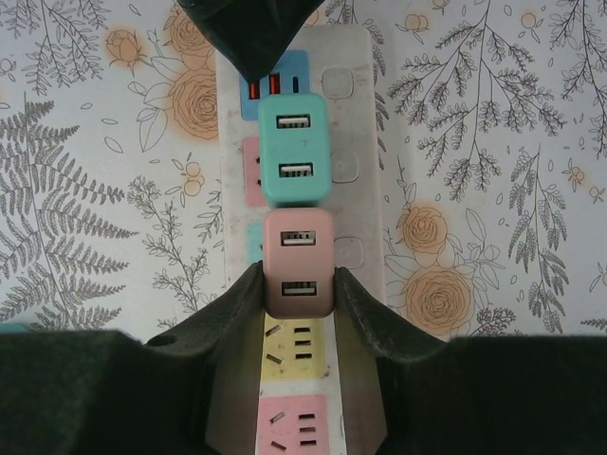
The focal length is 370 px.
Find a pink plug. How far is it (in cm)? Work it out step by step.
Pixel: (296, 245)
Edge pixels: (298, 208), (298, 318)
Size in the image = 318 - 208 = 110 px
Real size ~ 3.9 cm
Distance = focal length * real size / size in the image = 370 * 3.9 / 110 = 13.1 cm
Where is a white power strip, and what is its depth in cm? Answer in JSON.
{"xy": [365, 190], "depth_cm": 18.3}
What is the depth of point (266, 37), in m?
0.144
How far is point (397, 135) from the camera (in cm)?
21.5
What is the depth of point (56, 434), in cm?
2.9
